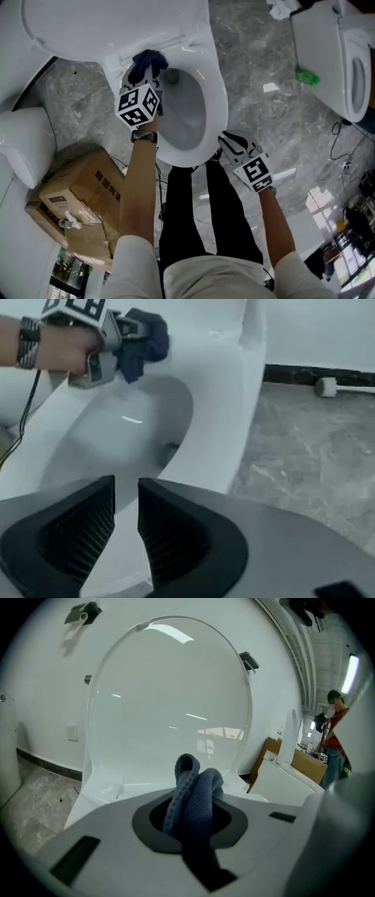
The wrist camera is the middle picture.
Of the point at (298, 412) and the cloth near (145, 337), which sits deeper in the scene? point at (298, 412)
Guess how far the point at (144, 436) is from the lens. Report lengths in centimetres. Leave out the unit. 48.2
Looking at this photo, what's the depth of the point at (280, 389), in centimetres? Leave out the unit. 75.7
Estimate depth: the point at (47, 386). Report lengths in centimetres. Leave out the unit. 99.5
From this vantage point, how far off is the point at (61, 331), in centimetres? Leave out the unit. 16.2
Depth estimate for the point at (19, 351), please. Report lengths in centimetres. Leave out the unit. 13.7
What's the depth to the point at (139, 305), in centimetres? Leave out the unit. 32.4
